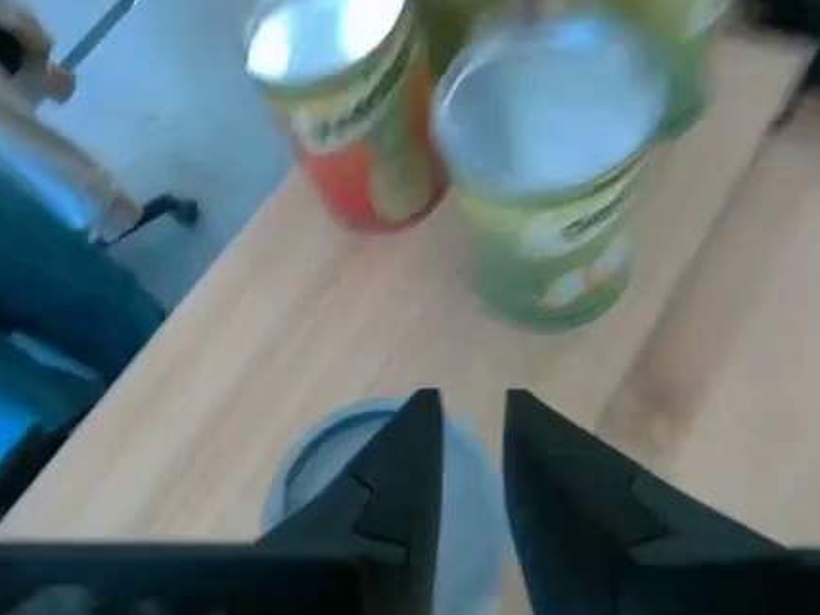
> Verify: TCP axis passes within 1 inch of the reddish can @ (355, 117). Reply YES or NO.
NO
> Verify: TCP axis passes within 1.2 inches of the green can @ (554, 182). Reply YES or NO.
NO
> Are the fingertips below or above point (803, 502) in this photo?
above
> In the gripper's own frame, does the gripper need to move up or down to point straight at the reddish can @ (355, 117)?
up
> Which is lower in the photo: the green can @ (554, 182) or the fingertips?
the fingertips
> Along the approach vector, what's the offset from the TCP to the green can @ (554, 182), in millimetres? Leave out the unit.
83
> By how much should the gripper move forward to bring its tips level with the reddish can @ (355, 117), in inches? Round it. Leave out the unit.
6
